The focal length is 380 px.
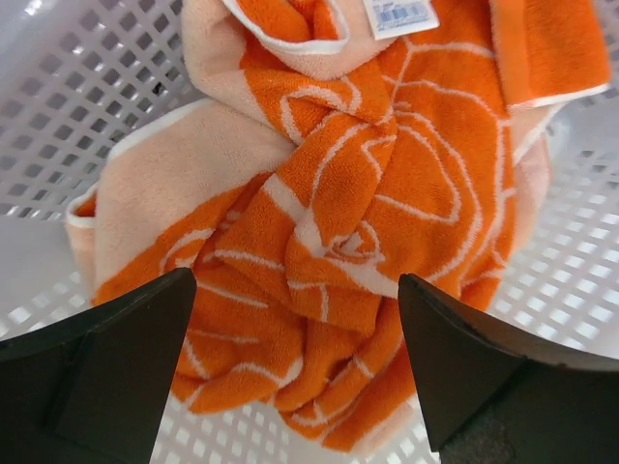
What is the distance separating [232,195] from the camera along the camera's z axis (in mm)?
202

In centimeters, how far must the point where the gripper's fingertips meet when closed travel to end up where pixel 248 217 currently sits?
6.2

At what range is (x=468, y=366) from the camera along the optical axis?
84 mm

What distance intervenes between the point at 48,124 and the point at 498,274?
233 millimetres

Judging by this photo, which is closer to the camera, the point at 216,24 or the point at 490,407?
the point at 490,407

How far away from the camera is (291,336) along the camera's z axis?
0.202 metres

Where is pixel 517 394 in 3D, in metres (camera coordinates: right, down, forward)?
(0.036, 0.027, 0.064)

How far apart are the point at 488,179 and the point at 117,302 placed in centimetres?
19.3

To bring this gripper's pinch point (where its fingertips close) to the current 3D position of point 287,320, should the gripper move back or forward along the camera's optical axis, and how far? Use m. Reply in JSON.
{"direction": "forward", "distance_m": 0.054}

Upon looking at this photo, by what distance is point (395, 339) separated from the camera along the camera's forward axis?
20.8 cm

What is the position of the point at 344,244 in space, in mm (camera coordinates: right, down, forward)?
(20, 4, 202)

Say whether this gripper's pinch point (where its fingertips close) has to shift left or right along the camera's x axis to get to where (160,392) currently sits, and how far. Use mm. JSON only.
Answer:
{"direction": "left", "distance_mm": 41}

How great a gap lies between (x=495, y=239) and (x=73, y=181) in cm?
22.5

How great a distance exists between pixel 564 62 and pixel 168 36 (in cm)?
20.7

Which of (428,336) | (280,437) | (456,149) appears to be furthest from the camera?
(280,437)

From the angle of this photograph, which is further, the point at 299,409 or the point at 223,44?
the point at 299,409

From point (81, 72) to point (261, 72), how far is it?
0.078 metres

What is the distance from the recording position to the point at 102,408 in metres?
0.086

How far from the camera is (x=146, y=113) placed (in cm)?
19.8

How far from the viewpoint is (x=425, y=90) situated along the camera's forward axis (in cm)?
21.7

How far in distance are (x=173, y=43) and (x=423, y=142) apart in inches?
5.44

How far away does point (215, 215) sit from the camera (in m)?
0.204

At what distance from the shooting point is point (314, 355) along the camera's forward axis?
0.670 feet

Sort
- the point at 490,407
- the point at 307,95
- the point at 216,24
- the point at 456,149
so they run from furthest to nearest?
the point at 456,149 → the point at 307,95 → the point at 216,24 → the point at 490,407

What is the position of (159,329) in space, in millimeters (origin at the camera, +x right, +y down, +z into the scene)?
(-46, 29, 117)

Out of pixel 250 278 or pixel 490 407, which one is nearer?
pixel 490 407

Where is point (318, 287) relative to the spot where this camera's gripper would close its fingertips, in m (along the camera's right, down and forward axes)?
(0.011, 0.009, 0.044)
